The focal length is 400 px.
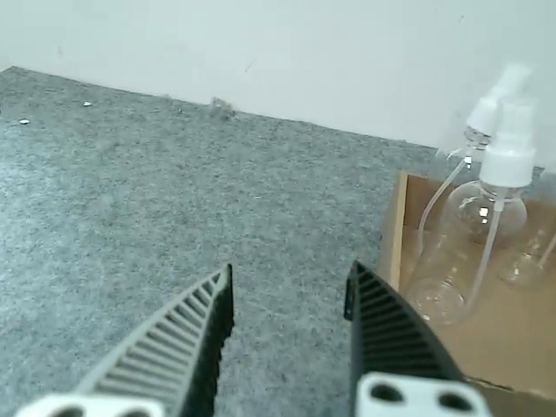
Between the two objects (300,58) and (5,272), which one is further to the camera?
(300,58)

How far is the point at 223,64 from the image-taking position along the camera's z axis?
493 mm

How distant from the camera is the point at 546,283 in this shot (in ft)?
1.069

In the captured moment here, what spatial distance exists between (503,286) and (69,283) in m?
0.338

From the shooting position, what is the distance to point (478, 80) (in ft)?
1.402

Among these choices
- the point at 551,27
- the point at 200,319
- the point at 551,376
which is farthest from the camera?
the point at 551,27

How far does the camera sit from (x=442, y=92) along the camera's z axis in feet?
1.460

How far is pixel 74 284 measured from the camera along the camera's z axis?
0.294 meters

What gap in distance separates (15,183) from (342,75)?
361mm

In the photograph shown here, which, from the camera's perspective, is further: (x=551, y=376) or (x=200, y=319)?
(x=551, y=376)

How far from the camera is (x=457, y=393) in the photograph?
7.4cm

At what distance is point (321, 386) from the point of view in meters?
0.244

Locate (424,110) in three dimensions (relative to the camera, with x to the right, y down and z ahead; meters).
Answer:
(0.170, -0.114, 0.463)

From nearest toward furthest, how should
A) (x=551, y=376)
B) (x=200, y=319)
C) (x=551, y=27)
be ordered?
(x=200, y=319)
(x=551, y=376)
(x=551, y=27)

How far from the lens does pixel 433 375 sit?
0.080 metres

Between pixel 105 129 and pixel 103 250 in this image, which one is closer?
pixel 103 250

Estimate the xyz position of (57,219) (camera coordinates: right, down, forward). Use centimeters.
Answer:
(-19.2, 1.0, 34.6)

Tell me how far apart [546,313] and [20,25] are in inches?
27.07

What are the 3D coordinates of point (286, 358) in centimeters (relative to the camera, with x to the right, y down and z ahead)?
(0.6, 9.8, 25.8)

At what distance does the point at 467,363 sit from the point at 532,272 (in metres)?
0.118

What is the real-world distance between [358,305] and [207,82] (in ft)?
1.520

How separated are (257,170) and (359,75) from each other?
16.5cm

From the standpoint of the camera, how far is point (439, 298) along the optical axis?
1.002 ft
